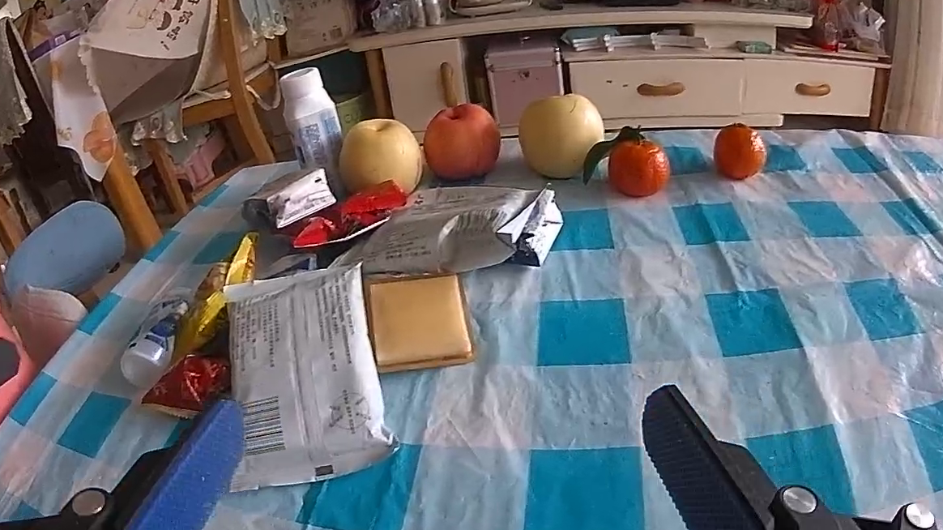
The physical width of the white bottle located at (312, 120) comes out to 2.0 inches.
